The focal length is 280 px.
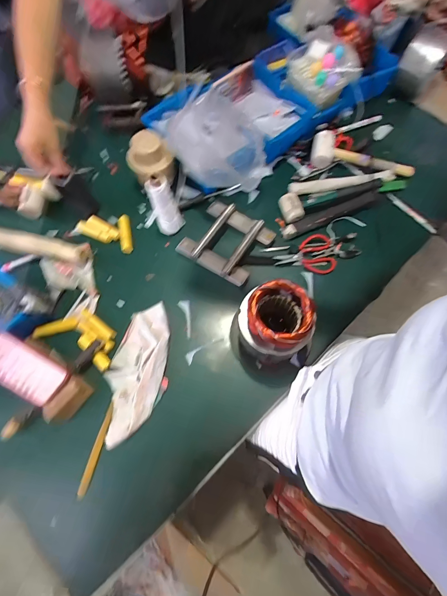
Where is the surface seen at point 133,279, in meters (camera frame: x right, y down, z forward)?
(-0.221, -0.037, 0.741)

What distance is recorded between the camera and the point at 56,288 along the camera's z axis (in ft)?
2.402

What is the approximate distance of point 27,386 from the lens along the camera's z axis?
590mm

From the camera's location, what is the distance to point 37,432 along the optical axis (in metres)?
0.625

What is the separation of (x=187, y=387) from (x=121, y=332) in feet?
0.734

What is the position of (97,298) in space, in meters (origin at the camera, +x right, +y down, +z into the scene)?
(-0.304, 0.009, 0.728)

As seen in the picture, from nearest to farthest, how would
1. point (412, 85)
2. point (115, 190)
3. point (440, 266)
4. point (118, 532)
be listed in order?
point (118, 532) < point (115, 190) < point (412, 85) < point (440, 266)

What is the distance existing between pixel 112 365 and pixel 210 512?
77.5 cm

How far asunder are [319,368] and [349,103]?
2.812 feet

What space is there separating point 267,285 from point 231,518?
99.8cm

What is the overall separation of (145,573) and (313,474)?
3.040 feet

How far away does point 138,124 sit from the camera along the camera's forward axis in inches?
36.73

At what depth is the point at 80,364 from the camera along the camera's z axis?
0.629 metres

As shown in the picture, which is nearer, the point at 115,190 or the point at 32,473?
the point at 32,473

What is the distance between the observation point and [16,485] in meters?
0.552

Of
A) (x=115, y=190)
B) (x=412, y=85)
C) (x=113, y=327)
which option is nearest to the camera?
(x=113, y=327)

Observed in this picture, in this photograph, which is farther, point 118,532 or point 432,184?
point 432,184

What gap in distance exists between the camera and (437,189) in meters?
1.072

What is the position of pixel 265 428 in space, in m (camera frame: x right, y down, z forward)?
(0.092, 0.287, 0.588)

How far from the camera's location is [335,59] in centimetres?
85.3

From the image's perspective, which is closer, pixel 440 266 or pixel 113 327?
pixel 113 327

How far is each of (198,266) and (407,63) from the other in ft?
2.885

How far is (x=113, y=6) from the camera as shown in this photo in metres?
0.967
